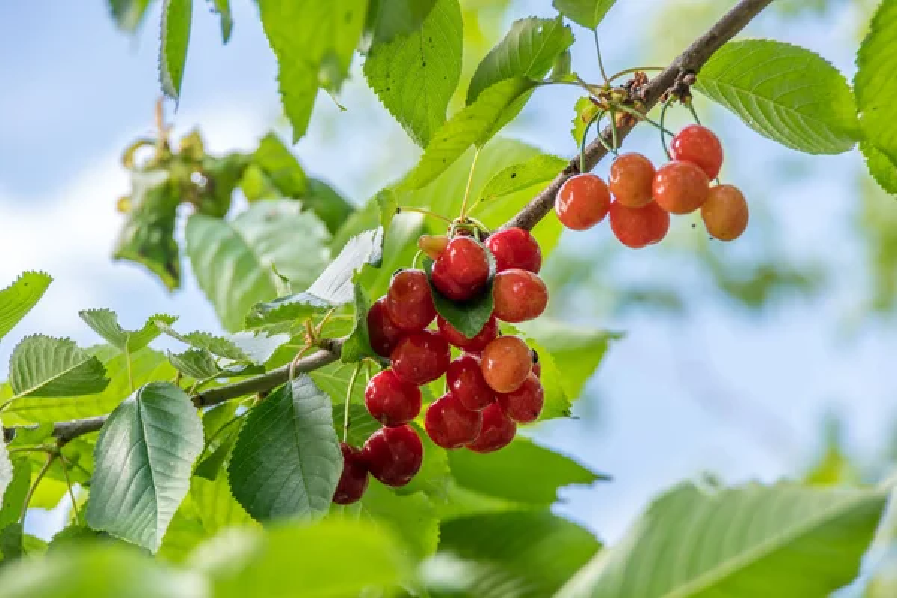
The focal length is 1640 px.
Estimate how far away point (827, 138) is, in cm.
55.5
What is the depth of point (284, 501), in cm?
51.9
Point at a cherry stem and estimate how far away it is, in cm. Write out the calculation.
Pixel: (349, 401)
Edge pixels: (343, 440), (356, 364)
Apparent size = sqrt((356 - 343)^2 + (440 - 364)^2) = 77 px
Actual size ≈ 2.7 cm
Distance from the camera = focal length * actual size / apparent size = 1640 * 2.7 / 77 = 57.5 cm
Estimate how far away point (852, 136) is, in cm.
54.9
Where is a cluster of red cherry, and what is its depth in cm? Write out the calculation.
Pixel: (426, 358)
Edge pixels: (355, 501), (519, 229)
Apparent size = sqrt((519 - 355)^2 + (501 - 229)^2) = 318 px
Actual size ≈ 10.6 cm
Distance from the camera = focal length * actual size / apparent size = 1640 * 10.6 / 318 = 54.7 cm
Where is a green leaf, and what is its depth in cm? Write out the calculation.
Pixel: (144, 464)
Edge pixels: (121, 537), (169, 384)
Apparent size = sqrt((169 - 121)^2 + (537 - 384)^2) = 160 px
Actual size ≈ 5.2 cm
Distance from the camera = focal length * actual size / apparent size = 1640 * 5.2 / 160 = 53.3 cm
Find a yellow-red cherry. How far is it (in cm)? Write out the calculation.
Pixel: (582, 202)
Edge pixels: (562, 223), (601, 180)
Apparent size = sqrt((601 - 562)^2 + (223 - 180)^2) = 58 px
Actual size ≈ 1.9 cm
Distance from the camera = focal length * actual size / apparent size = 1640 * 1.9 / 58 = 53.7 cm
